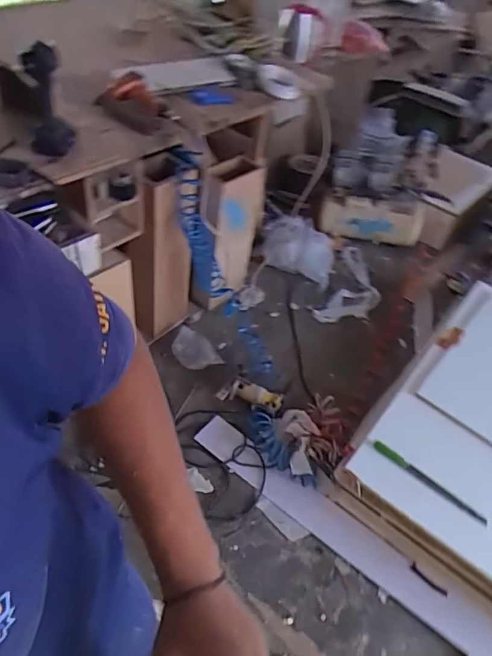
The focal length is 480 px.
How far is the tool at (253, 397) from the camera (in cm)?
171.6
